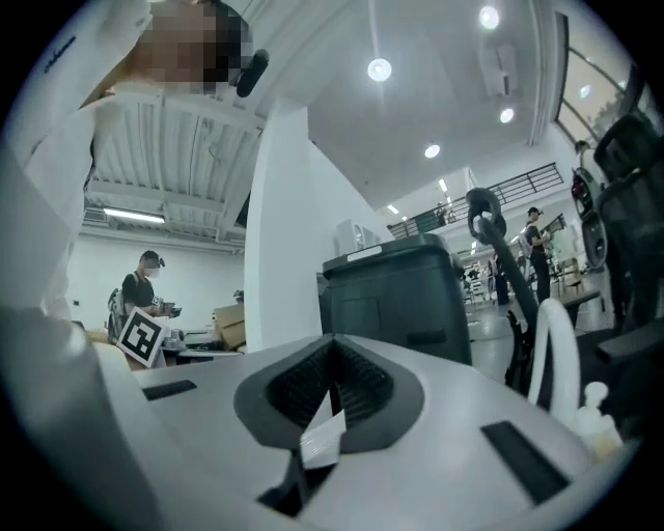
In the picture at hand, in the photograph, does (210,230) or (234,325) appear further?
(210,230)

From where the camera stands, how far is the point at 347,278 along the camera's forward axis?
0.629 meters

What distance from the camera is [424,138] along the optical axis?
3584mm

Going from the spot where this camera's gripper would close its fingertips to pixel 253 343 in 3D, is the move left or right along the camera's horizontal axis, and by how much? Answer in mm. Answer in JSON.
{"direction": "left", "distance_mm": 289}

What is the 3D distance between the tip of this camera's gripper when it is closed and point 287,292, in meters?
0.466

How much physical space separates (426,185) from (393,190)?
1281 mm

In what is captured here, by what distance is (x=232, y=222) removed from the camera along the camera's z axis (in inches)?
103.51

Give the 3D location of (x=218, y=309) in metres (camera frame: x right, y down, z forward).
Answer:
(-1.305, 0.544, 1.484)

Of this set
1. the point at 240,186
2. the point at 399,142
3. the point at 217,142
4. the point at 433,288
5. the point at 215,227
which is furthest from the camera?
the point at 399,142

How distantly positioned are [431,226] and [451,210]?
3.079 ft

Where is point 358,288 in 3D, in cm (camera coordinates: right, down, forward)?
(9.0, 10.6, 59.1)

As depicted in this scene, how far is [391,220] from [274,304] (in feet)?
20.838

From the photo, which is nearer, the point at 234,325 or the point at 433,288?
the point at 433,288

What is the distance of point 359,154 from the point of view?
4.250 m

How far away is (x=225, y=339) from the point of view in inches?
51.87

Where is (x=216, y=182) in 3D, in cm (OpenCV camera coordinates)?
(-180.0, -120.2, 190.3)

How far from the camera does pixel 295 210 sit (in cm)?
65.3

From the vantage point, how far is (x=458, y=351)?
0.377 meters

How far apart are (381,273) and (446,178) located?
6.248 meters

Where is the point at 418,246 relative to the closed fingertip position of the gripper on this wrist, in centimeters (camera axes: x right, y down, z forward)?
(26.9, -9.9, 35.1)

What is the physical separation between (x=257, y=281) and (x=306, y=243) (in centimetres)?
26.1

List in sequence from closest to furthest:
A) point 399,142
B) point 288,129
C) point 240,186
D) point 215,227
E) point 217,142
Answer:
point 288,129 → point 217,142 → point 240,186 → point 215,227 → point 399,142

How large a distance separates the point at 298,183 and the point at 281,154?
0.591 ft

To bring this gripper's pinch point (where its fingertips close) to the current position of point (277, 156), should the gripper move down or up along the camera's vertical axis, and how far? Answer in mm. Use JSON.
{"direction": "up", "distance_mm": 558}

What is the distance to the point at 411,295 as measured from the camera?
1.562 feet

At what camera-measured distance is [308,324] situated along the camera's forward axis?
22.26 inches

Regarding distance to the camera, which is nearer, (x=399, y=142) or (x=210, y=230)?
(x=210, y=230)
